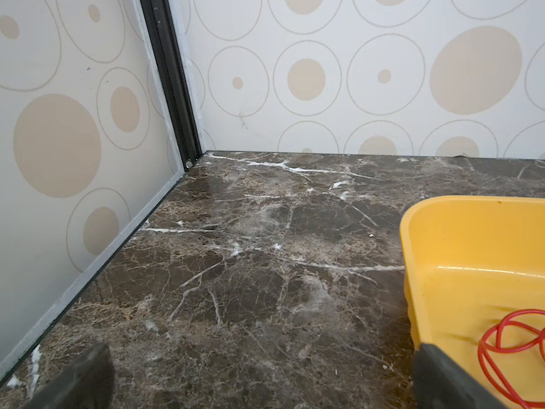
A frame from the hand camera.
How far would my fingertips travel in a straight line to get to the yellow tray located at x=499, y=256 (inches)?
9.6 in
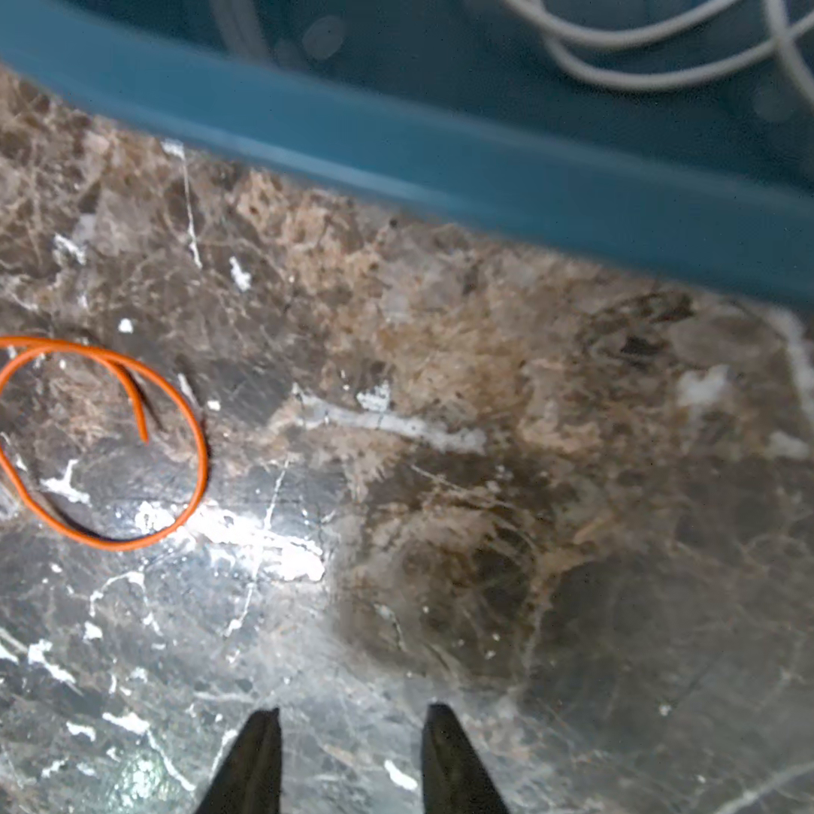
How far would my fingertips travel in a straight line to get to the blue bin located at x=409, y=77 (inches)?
4.4 in
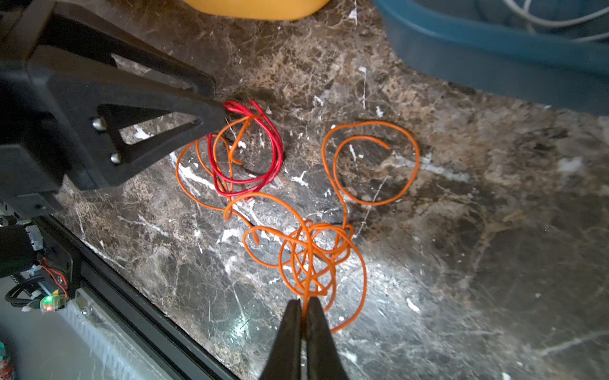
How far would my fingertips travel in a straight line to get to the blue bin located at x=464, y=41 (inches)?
4.2 in
